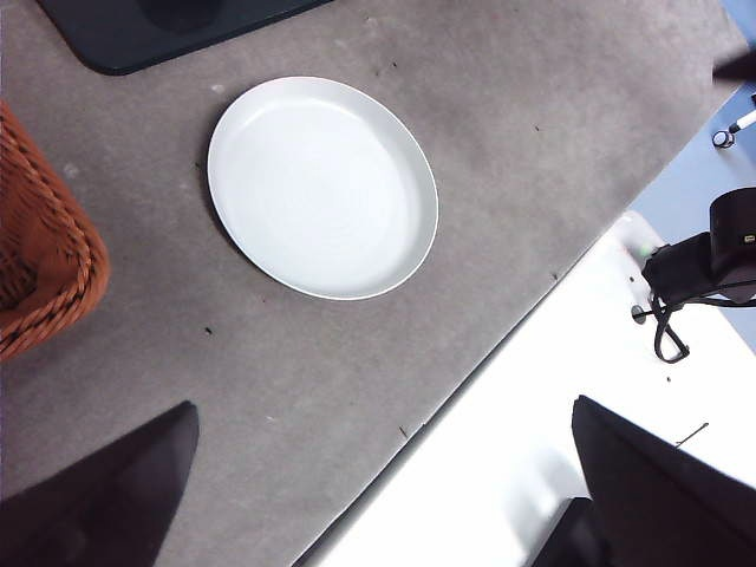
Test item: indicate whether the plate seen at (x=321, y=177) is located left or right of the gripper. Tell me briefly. left
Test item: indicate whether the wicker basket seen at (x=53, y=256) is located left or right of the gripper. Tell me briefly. left
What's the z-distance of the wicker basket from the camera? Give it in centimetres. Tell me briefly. That's 29.6 cm.
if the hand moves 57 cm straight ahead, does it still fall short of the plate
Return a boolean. false
